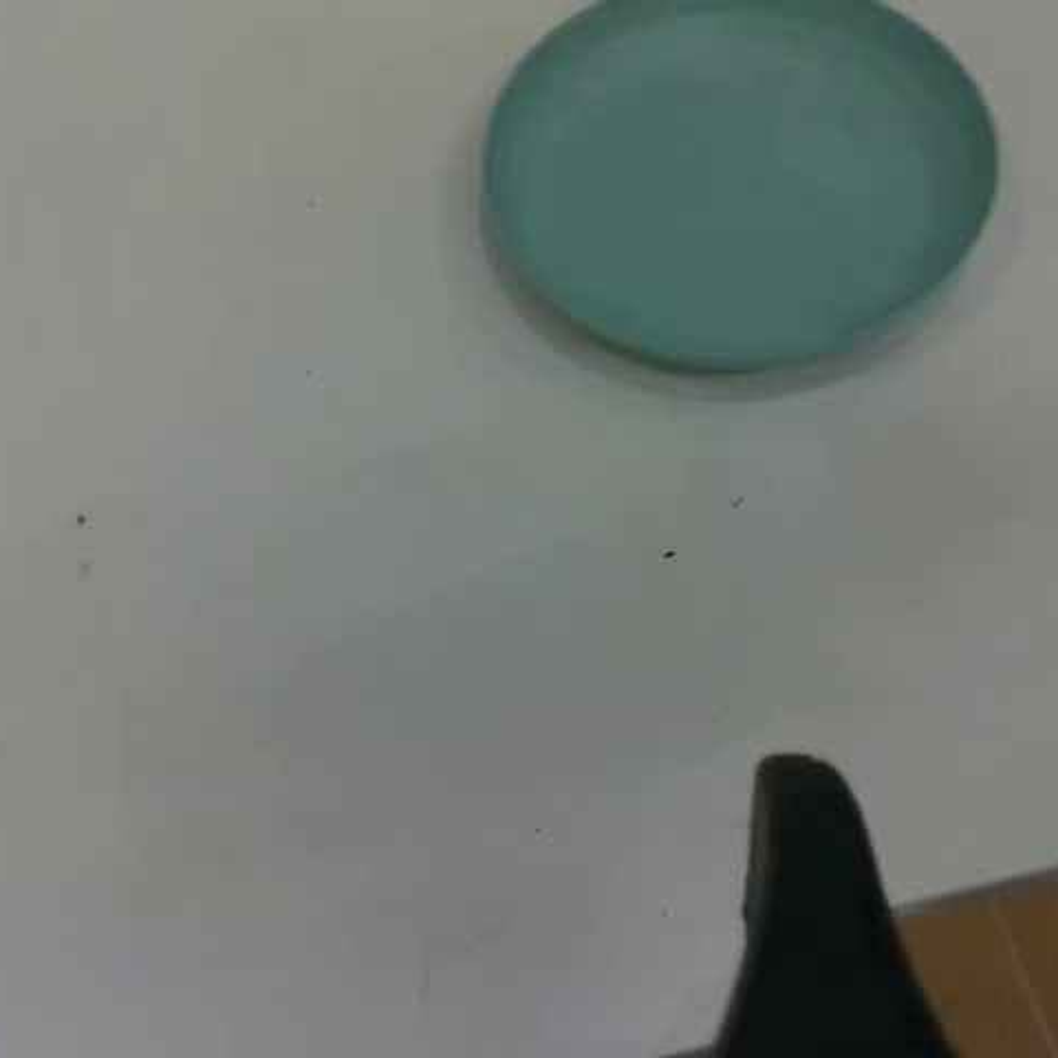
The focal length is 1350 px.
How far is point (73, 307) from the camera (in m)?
0.53
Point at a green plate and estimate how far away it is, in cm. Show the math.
Position in the image: (735, 186)
Edges: (486, 185), (995, 185)
Span in pixels = 995 - 486 = 509 px
True span ≈ 19.4 cm
Depth = focal length * true span / span in pixels = 1350 * 19.4 / 509 = 51.5 cm
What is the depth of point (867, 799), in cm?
42.9
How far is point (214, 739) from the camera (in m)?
0.45
